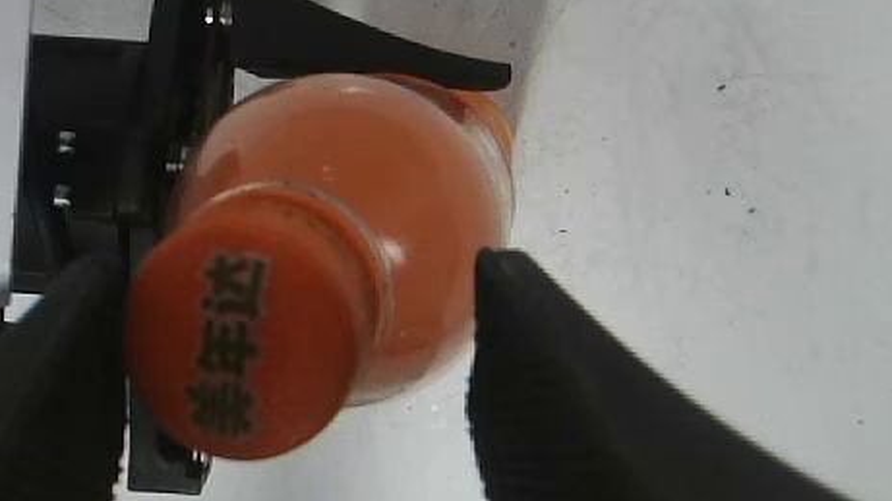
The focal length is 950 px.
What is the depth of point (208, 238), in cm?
10.8
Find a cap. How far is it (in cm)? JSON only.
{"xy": [254, 306], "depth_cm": 10.6}
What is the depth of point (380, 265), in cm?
12.3
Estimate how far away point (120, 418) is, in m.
0.114
